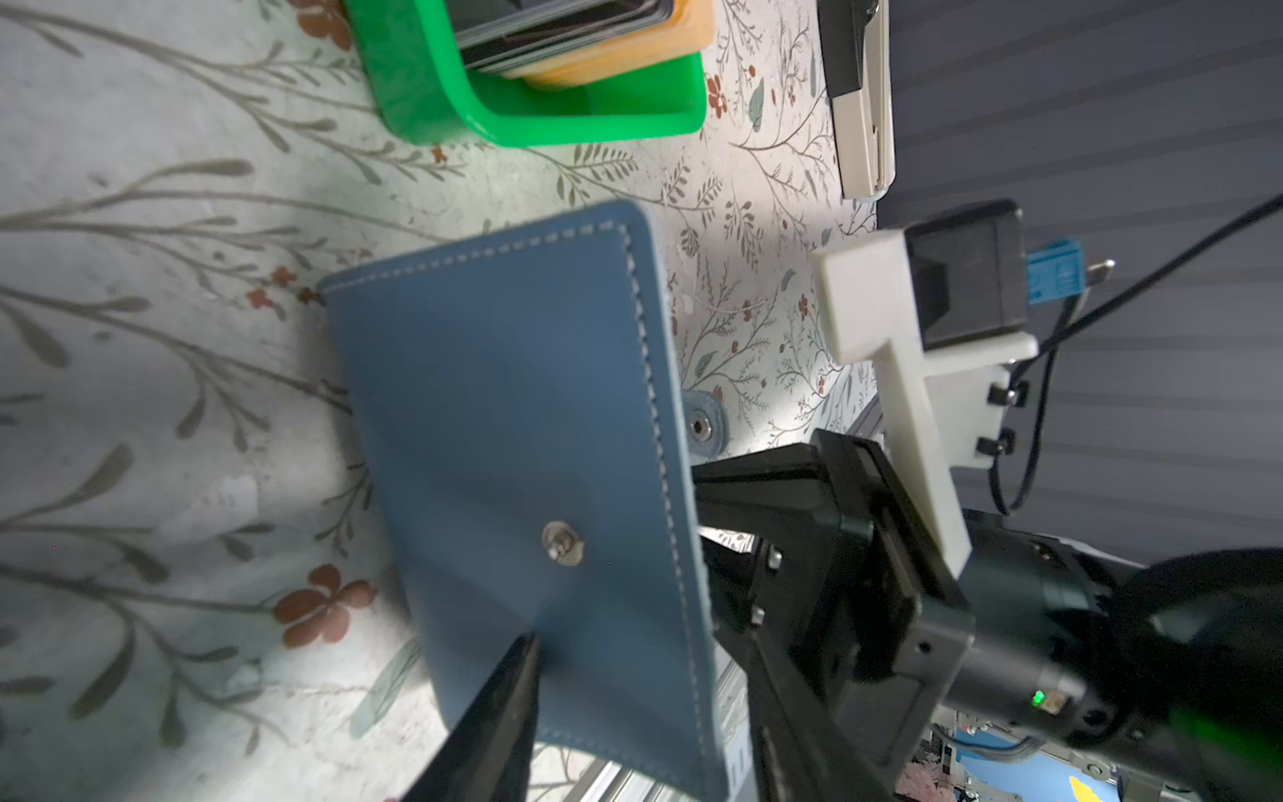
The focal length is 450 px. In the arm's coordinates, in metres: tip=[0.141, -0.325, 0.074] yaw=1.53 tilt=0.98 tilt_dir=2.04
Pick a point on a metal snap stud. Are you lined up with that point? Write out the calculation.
Metal snap stud: pixel (562, 542)
Going straight down, the gripper lands at: (467, 581)
Offset right in the picture ≈ -0.017 m, after correcting for the viewing angle (in raw pixels, the point is right of the landing spot)
Offset up in the picture ≈ 0.027 m
Picture right, in the arm's axes = (cos(yaw), sin(yaw)) = (cos(1.53), sin(1.53)) = (0.041, 0.999)
Picture up, in the arm's axes = (-sin(yaw), cos(yaw)) = (-0.999, 0.041)
Move = offset right × picture right + offset up × picture up = -0.017 × (0.041, 0.999) + 0.027 × (-0.999, 0.041) = (-0.028, -0.016) m
Goal = tip + move = (0.141, -0.325) + (-0.028, -0.016) = (0.113, -0.341) m
Length of the move = √((-0.028)² + (-0.016)²) = 0.032 m
Lined up (within 0.02 m)? 0.032 ≥ 0.02, so no
